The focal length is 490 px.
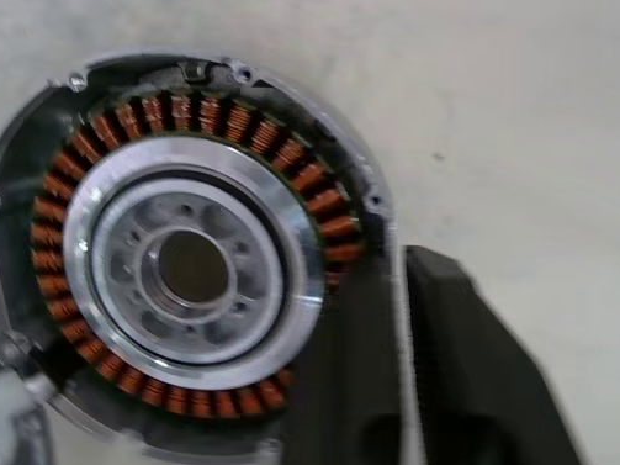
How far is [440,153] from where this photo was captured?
11.8cm

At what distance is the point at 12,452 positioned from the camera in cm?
11.0

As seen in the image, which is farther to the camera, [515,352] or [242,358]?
[242,358]

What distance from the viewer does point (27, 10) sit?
0.131 metres

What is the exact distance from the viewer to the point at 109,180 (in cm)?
11.0

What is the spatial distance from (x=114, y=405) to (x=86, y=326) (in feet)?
0.073

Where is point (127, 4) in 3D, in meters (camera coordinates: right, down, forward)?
(-0.047, -0.058, 0.125)

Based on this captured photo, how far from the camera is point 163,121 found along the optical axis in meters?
0.108

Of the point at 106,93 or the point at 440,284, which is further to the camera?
the point at 106,93

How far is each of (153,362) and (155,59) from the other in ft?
0.235

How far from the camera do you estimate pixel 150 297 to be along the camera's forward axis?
11.9 cm

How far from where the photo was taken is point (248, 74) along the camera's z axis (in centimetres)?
10.5

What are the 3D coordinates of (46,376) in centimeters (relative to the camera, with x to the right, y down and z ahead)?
(-6.4, 3.5, 12.3)

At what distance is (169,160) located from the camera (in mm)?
106

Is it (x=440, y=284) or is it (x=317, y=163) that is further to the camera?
(x=317, y=163)

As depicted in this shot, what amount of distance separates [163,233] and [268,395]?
47mm

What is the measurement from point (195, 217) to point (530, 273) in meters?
0.084

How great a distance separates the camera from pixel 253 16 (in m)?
0.118

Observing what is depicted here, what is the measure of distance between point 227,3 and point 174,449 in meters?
0.112

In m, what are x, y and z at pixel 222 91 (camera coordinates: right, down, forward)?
(-0.019, -0.030, 0.105)

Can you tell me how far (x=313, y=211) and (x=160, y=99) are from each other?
4.2cm
